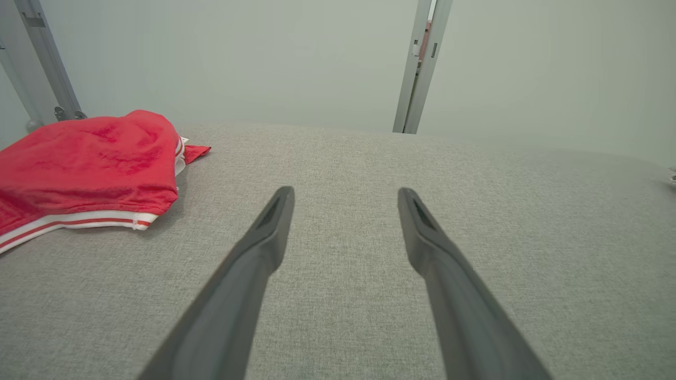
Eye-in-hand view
Along the viewing direction, how far away is the spot at pixel (427, 248) (centimetres)? Roughly 7.8 centimeters
How big is the depth gap between the spot at pixel (365, 181) and the spot at pixel (387, 289) (centimetres)? Roughly 11.1 centimeters
Guess how far the spot at pixel (63, 260) is from the lens. In centimetres, please. Roughly 20.5 centimeters
Camera-wise, the spot at pixel (325, 87) or the spot at pixel (584, 295), which is closer? The spot at pixel (584, 295)
Distance from camera to the spot at pixel (388, 113): does it exceed 49 centimeters? Yep
